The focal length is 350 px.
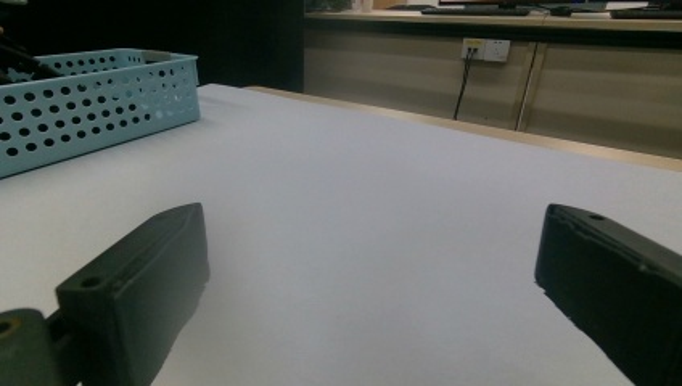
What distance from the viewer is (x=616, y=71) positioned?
3.801ft

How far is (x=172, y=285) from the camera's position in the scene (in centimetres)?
7.2

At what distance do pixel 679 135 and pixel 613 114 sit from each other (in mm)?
193

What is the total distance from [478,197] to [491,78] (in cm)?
125.5

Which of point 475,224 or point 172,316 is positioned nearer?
point 172,316

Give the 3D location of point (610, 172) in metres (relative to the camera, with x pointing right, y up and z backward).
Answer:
(0.262, 0.019, -0.336)

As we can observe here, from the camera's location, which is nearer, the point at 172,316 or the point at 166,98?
the point at 172,316

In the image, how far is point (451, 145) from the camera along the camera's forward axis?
40.0 centimetres

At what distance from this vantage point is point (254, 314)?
194 millimetres

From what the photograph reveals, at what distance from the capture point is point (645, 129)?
3.880 ft

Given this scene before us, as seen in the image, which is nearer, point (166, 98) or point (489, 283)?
point (489, 283)

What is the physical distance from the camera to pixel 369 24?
1.54m

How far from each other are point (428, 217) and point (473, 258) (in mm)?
52

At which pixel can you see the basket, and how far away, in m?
(89, 103), 0.376 m

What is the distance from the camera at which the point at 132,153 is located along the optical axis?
39.0 centimetres

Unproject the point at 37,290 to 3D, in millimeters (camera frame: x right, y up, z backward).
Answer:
(-185, -60, -212)

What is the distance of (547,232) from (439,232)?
0.17m

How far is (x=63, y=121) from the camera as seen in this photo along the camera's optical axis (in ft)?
1.19
